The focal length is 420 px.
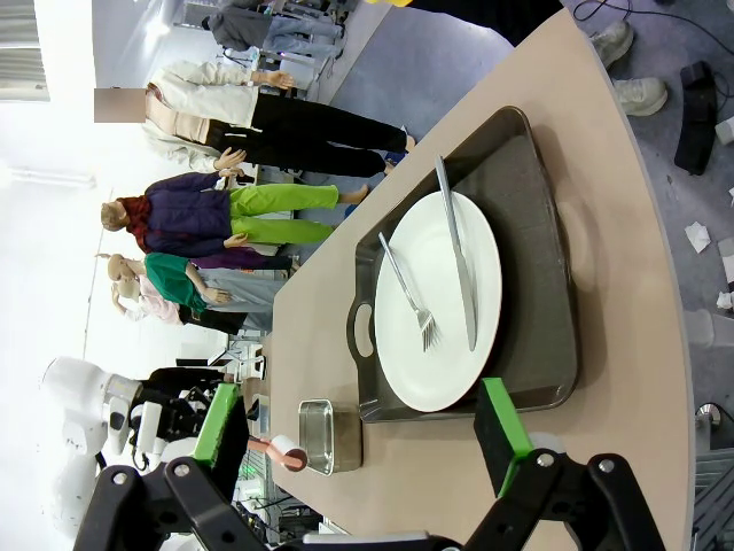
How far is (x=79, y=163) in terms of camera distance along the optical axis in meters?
3.647

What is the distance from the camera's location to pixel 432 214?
497mm

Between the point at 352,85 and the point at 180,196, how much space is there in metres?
1.784

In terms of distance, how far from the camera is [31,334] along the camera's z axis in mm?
3245

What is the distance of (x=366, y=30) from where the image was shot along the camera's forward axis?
3150 mm

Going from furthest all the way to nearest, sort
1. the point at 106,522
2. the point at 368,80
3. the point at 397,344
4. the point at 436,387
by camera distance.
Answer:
the point at 368,80
the point at 397,344
the point at 436,387
the point at 106,522

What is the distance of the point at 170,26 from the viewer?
11.258 feet

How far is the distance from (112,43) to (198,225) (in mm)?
2219

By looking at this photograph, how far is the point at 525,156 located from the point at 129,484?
412 mm

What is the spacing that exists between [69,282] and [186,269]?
2.281 metres

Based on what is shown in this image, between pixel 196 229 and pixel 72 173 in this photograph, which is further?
pixel 72 173

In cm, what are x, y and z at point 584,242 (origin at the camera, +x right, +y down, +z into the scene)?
(18.2, -3.3, 31.8)

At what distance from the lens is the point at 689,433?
0.682 feet

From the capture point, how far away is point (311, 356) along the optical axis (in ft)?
3.044

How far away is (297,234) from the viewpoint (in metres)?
2.828

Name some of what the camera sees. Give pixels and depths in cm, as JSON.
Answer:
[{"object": "plate", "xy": [442, 303], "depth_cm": 47.3}]

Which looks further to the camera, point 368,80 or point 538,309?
point 368,80

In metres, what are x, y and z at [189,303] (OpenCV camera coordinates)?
(-1.166, 0.140, 2.532)
